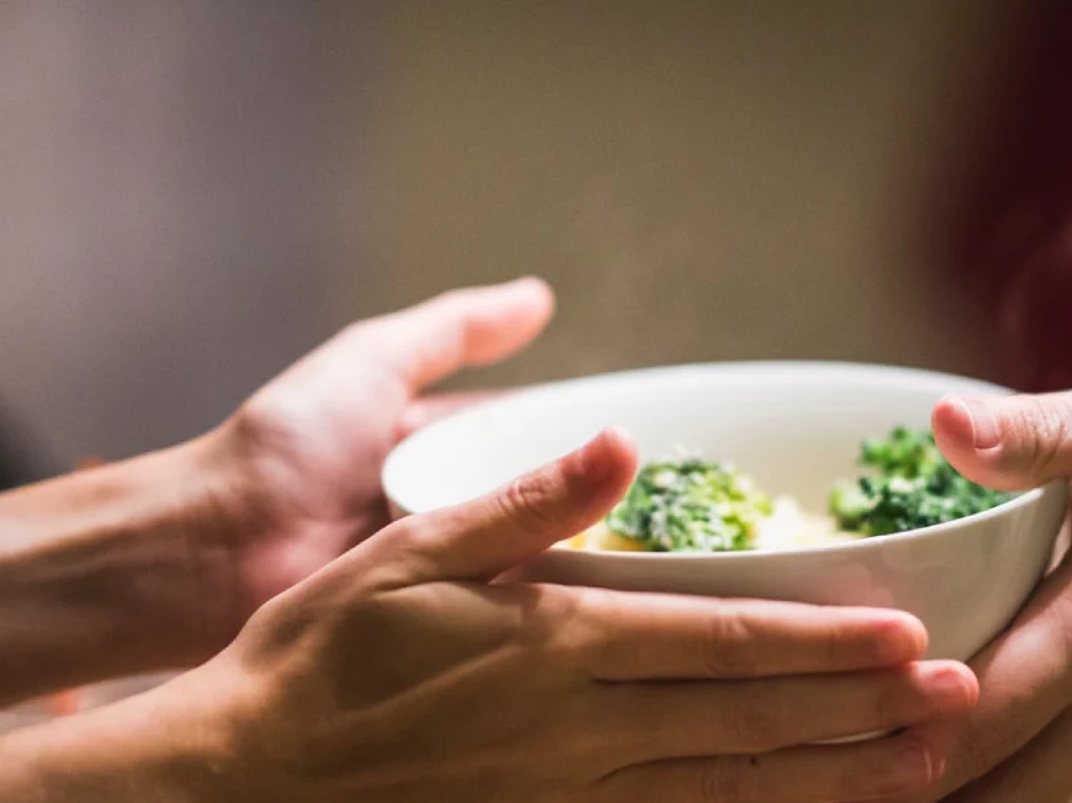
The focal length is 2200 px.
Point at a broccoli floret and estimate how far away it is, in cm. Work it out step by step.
Pixel: (906, 487)
Opposite edges: (829, 495), (1014, 495)
Size in pixels = 1014 − 829 = 185 px
True size ≈ 4.7 cm
Distance = focal length × true size ÷ size in pixels = 2200 × 4.7 ÷ 185 = 55.9 cm
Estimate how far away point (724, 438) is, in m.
0.627
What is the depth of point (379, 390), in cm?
65.8
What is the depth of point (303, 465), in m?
0.641
